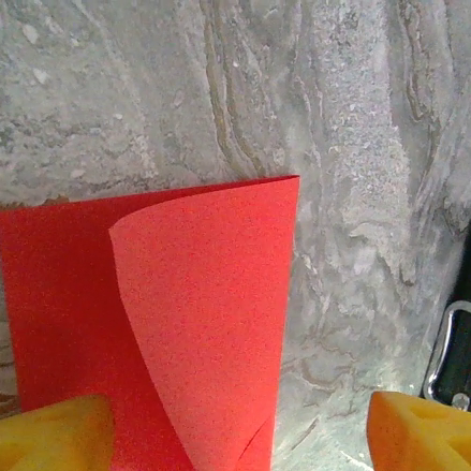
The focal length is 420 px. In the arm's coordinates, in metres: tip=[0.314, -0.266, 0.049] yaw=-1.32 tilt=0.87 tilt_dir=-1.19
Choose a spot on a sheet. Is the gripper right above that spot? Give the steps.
Sheet: at (195, 322)
Where the gripper would land: (147, 362)
Gap right in the image: about 0.018 m
Gap up in the image: about 0.005 m
Image right, in the arm's axes = (cos(yaw), sin(yaw)) = (cos(-1.32), sin(-1.32)) = (0.248, -0.969)
Image up, in the arm's axes = (-sin(yaw), cos(yaw)) = (0.969, 0.248)
Move = gap right * image right + gap up * image up = 0.018 * (0.248, -0.969) + 0.005 * (0.969, 0.248) = (0.009, -0.016) m
Target = tip + move = (0.314, -0.266) + (0.009, -0.016) = (0.323, -0.282) m
Length of the move = sqrt(0.009^2 + (-0.016)^2) = 0.018 m
Lined up (within 0.02 m)? 0.018 < 0.02, so yes
